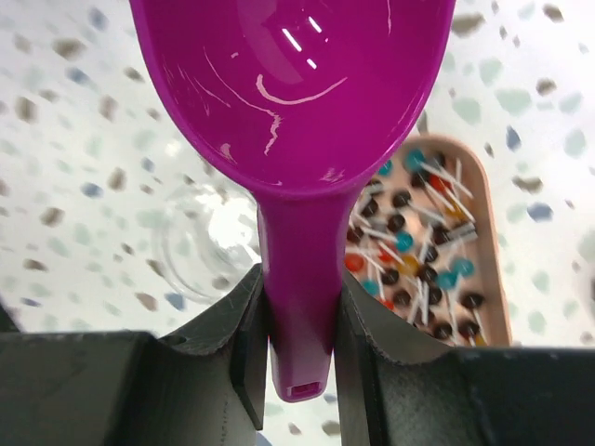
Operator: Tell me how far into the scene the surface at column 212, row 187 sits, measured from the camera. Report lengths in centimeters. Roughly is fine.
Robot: Somewhere near 30 cm.
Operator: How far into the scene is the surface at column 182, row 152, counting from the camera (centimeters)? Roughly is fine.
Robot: About 30 cm from the camera.
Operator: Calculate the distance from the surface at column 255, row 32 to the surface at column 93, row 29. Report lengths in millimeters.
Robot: Estimated: 308 mm.
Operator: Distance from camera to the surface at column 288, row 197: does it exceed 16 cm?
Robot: no
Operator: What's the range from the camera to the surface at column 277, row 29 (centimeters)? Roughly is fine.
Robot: 9 cm.
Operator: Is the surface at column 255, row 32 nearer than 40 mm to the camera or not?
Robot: no
